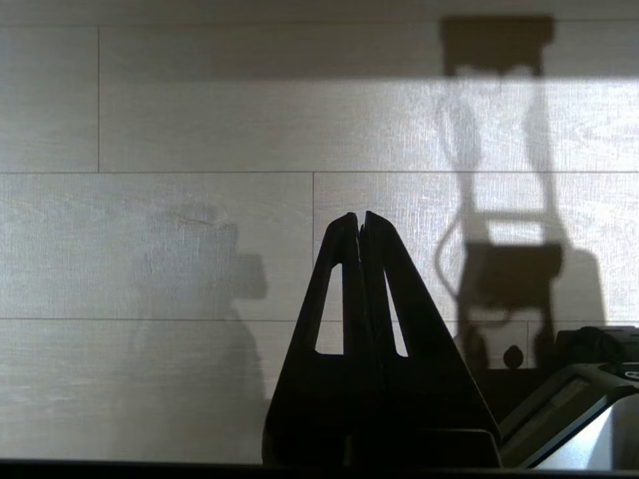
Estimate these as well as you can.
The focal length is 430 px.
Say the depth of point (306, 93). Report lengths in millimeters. It's 567 millimeters away.
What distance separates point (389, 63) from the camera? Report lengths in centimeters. Close to 56.2 centimeters.
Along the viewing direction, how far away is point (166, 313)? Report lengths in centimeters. Its depth is about 57.9 centimeters.
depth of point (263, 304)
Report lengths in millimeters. The depth is 574 millimeters.
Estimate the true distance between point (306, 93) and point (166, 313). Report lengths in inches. I'd say 13.6 inches.
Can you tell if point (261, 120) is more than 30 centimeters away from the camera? yes
